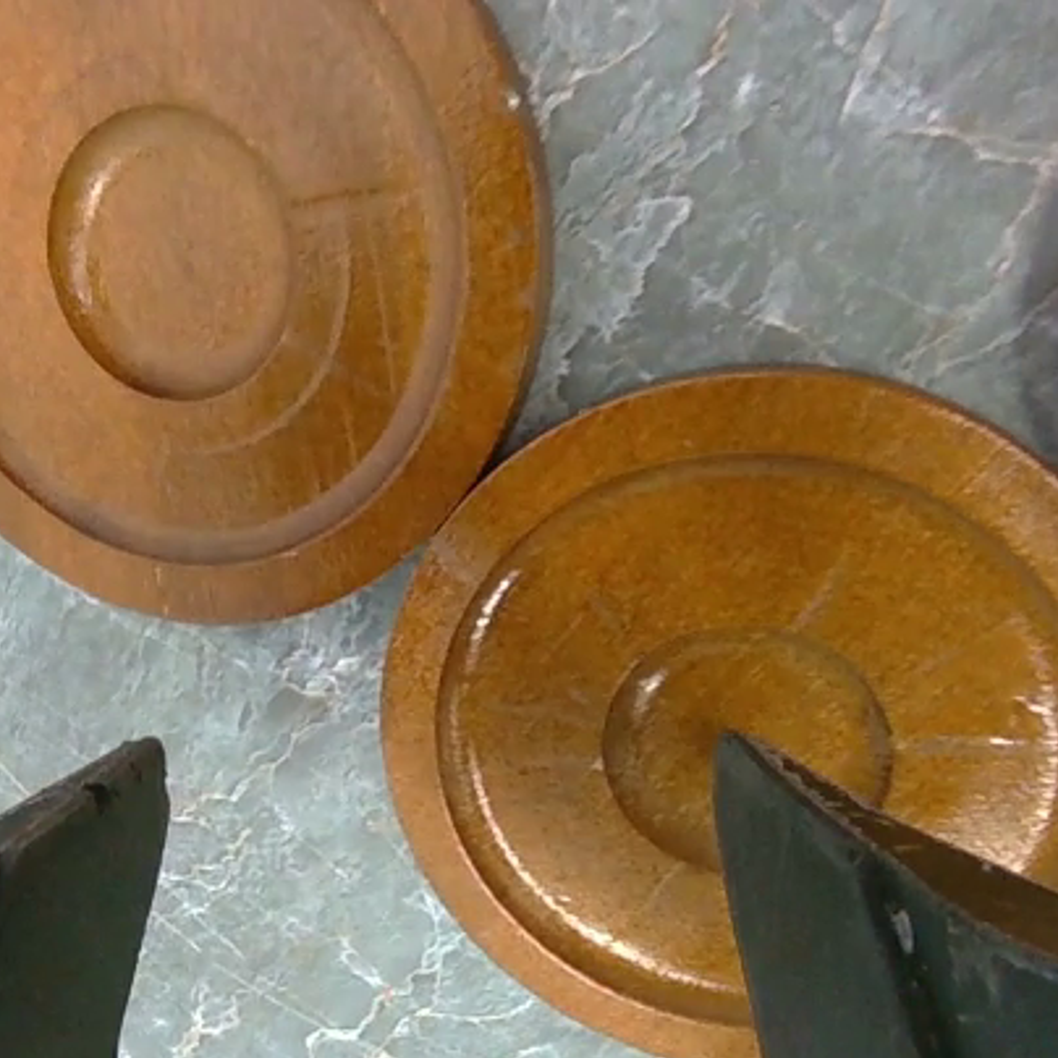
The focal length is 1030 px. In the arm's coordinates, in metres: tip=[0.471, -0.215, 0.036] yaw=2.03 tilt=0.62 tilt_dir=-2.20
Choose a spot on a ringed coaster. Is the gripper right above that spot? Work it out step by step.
Ringed coaster: pixel (820, 564)
Where the gripper would land: (456, 740)
Error right in the image ~ 0.049 m
Error up in the image ~ 0.032 m
Image right, in the arm's axes = (cos(yaw), sin(yaw)) = (cos(2.03), sin(2.03)) = (-0.443, 0.896)
Image up, in the arm's axes = (-sin(yaw), cos(yaw)) = (-0.896, -0.443)
Move = error right * image right + error up * image up = 0.049 * (-0.443, 0.896) + 0.032 * (-0.896, -0.443) = (-0.050, 0.030) m
Target = tip + move = (0.471, -0.215) + (-0.050, 0.030) = (0.421, -0.185) m
Distance to move = sqrt((-0.050)**2 + 0.030**2) = 0.058 m
Lined up (within 0.02 m)? 0.058 >= 0.02, so no
